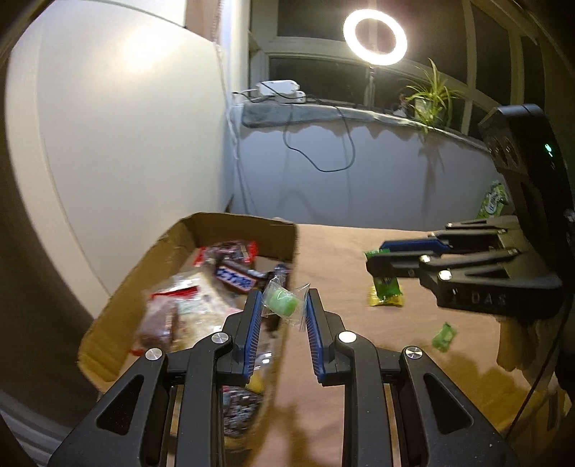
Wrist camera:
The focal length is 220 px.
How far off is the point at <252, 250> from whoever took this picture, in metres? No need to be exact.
0.29 m

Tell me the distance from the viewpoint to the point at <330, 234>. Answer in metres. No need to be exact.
0.37 m

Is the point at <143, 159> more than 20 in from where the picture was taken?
nope

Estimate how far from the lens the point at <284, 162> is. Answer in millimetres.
720 mm

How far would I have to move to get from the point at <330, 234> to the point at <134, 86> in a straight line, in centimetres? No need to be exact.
38 cm

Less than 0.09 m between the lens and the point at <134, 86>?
nope

